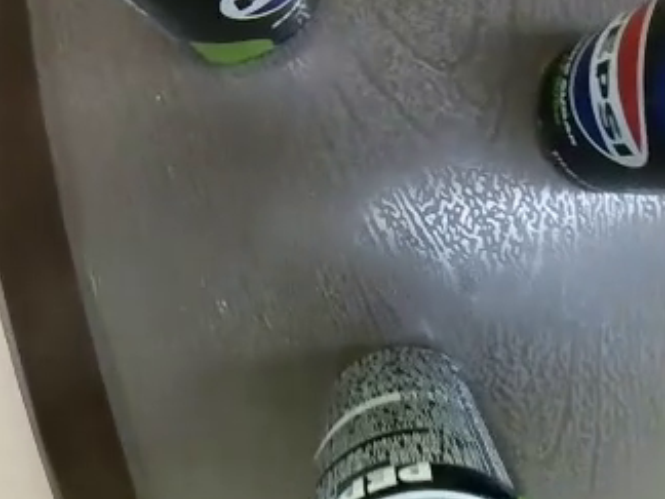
[request] How much depth separates the grey can seen at 393,458 from the brown tray seen at 179,210?
[reply] 10.2 centimeters
[request] Guess how far pixel 216,81 is from the lens.
[reply] 23.5 centimeters
[request] Is the separation between pixel 549,446 and the camera under 59 centimeters?
[reply] Yes
